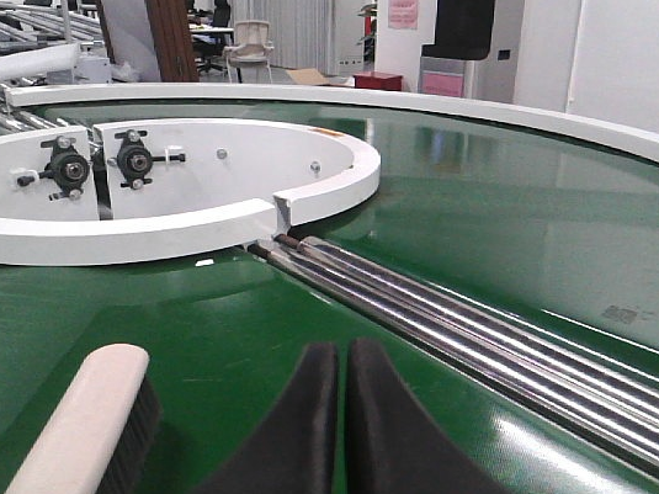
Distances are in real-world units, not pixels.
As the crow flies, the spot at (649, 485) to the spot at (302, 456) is 32.6 cm.
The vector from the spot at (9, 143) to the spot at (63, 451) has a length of 79.7 cm.
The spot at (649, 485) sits 33.6 cm from the camera.
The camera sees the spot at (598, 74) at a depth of 317.8 cm.
